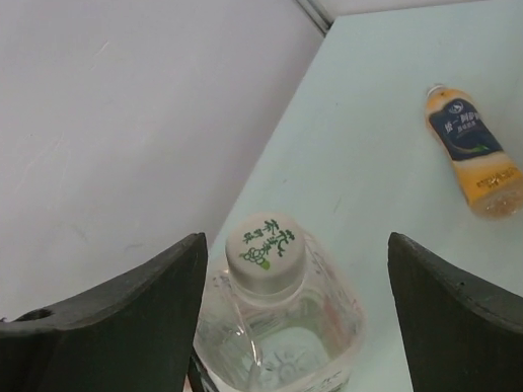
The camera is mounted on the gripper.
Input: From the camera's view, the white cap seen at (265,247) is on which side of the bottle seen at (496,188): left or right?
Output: Left
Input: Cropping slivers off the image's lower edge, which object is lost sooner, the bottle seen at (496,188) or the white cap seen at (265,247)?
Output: The white cap
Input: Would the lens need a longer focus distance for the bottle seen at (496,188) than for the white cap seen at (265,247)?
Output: Yes
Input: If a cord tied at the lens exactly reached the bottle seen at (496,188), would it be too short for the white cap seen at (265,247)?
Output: No
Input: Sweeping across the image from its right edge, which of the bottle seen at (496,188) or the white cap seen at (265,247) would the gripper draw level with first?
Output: The bottle
